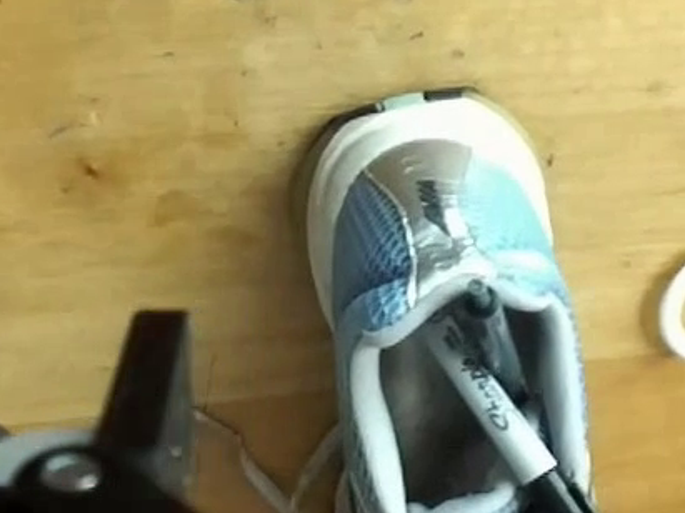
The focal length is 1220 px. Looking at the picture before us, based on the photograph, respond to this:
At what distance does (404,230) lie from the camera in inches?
14.13

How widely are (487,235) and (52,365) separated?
18.6 centimetres

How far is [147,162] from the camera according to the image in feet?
1.375

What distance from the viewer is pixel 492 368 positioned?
378 millimetres

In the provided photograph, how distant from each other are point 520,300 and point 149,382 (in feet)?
0.728

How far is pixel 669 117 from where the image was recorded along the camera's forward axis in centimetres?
43.9

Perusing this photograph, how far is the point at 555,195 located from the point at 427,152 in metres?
0.086

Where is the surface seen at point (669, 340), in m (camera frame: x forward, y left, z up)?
(0.479, -0.125, -0.032)

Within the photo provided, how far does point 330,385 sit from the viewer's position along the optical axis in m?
0.477

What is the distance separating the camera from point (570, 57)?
16.61 inches

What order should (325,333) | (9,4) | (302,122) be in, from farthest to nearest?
(325,333)
(302,122)
(9,4)

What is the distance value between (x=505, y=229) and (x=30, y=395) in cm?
20.3

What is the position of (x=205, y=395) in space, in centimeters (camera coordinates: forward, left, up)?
(47.1, 5.3, -5.4)

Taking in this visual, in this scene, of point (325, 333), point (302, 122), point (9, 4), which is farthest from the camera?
point (325, 333)

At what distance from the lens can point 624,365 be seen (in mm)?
491

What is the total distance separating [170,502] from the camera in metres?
0.111

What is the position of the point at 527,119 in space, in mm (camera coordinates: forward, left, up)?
(431, -64, 48)

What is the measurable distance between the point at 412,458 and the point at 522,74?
0.136 meters

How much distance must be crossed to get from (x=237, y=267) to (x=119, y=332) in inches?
2.02

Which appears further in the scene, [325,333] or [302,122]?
[325,333]

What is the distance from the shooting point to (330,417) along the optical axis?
48.3cm

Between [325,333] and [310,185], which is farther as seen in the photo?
[325,333]
